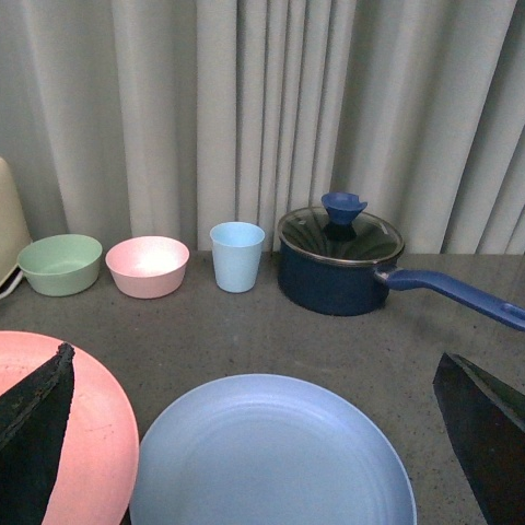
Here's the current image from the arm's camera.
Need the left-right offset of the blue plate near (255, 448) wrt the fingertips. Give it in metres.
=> 0.027 m right.
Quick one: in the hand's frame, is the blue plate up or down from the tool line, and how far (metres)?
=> 0.266 m down.
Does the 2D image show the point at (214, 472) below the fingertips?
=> Yes.
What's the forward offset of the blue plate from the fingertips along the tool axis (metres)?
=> About 0.180 m.
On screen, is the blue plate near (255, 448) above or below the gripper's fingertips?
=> Below.
